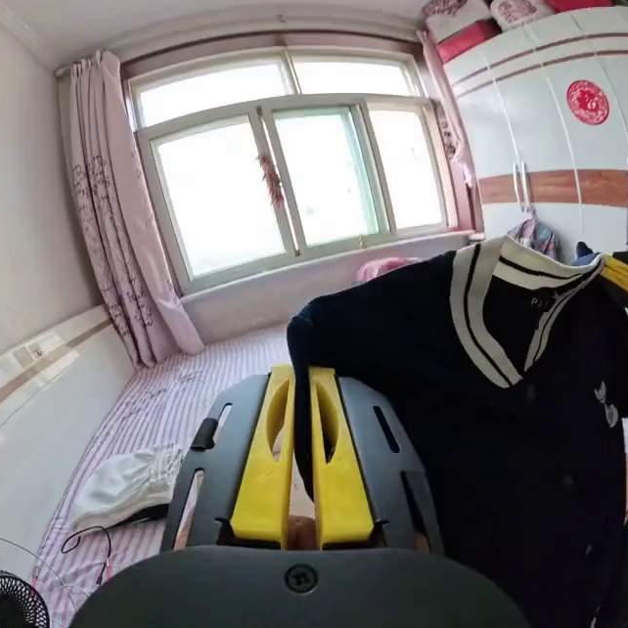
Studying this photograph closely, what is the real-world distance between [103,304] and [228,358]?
3.777 ft

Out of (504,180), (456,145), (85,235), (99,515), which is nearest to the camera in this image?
(99,515)

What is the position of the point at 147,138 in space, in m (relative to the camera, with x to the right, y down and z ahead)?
(-1.483, -1.719, 2.030)

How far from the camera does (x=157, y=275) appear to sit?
1.942m

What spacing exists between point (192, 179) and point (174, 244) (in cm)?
63.7

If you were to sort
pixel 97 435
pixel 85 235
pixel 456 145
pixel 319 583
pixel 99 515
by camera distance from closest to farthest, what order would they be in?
pixel 319 583
pixel 99 515
pixel 97 435
pixel 85 235
pixel 456 145

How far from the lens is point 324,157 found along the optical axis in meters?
2.681

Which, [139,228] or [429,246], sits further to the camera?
[429,246]

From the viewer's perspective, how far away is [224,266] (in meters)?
2.580

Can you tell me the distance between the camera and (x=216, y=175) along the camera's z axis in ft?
7.749

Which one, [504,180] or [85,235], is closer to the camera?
[85,235]

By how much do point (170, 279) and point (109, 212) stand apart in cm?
75.4

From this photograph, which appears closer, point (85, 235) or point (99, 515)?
point (99, 515)

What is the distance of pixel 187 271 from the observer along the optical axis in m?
2.416

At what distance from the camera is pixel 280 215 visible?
260.1 cm

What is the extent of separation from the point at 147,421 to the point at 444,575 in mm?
1613

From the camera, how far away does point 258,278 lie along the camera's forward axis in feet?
7.887

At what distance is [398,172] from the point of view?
292.7 cm

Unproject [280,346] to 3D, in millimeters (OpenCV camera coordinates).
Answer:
(-234, 223, 1886)

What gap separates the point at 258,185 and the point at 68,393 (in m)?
2.308

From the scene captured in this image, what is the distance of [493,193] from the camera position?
2.328m

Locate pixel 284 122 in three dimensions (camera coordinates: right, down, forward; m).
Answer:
(-0.263, -1.967, 2.480)

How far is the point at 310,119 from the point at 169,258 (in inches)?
79.23
